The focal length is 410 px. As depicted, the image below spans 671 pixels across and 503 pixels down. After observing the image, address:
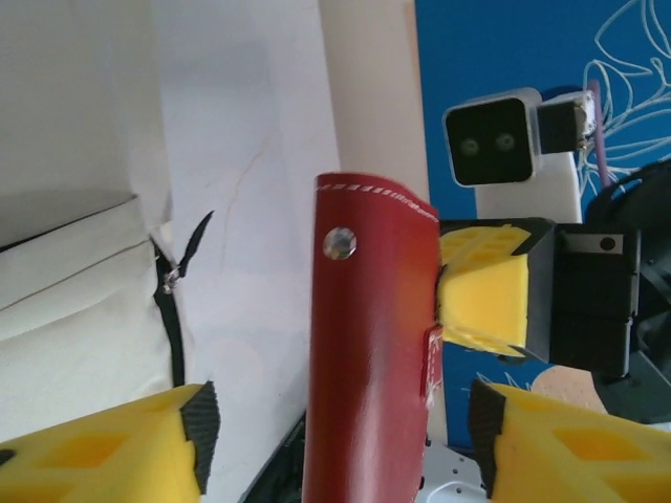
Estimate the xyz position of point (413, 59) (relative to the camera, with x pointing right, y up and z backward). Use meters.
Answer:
(0.113, 0.279, -0.602)

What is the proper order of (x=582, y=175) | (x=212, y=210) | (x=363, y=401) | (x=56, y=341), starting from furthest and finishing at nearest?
(x=582, y=175) → (x=212, y=210) → (x=56, y=341) → (x=363, y=401)

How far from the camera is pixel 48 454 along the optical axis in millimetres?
63

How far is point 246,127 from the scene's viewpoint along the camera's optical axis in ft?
1.366

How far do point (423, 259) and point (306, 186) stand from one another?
0.426 meters

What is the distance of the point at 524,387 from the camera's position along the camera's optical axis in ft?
2.158

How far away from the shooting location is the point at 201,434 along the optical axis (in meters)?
0.085

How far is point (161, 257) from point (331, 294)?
159mm

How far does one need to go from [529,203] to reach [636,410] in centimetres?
14.8

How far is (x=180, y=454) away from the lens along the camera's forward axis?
2.93 inches

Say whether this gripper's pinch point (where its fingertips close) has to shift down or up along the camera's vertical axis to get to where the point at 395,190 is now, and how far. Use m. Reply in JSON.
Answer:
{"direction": "up", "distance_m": 0.049}

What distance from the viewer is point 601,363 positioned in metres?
0.176

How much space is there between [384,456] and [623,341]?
5.03 inches

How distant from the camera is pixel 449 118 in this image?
0.671 feet

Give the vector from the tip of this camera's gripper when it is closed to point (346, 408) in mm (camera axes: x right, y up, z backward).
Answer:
(1, -4, -6)

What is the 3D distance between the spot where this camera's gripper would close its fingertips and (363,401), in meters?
0.009

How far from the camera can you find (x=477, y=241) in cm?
17.5

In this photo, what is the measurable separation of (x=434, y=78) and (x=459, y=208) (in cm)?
19.7

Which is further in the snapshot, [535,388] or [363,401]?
[535,388]

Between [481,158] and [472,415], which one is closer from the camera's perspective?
[472,415]

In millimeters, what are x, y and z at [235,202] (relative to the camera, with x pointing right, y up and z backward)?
(-98, 45, -397)

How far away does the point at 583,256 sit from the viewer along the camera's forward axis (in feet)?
0.615

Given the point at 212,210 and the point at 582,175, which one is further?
the point at 582,175

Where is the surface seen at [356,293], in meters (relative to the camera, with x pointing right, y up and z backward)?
(0.005, -0.011, -0.098)

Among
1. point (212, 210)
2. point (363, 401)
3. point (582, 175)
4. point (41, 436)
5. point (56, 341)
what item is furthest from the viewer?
point (582, 175)

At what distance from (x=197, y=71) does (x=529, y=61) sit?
0.442m

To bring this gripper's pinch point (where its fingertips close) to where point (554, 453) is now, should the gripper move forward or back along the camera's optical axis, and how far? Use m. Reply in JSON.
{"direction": "back", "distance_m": 0.032}
